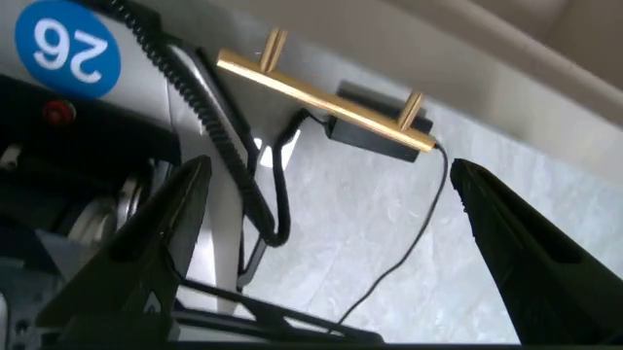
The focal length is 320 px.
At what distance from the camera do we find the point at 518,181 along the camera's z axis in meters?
0.788

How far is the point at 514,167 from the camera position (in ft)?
2.520

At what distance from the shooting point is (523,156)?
0.756 metres

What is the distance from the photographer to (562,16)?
249 millimetres

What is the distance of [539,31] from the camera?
0.847 feet

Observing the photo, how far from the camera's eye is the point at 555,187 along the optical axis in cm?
81.0
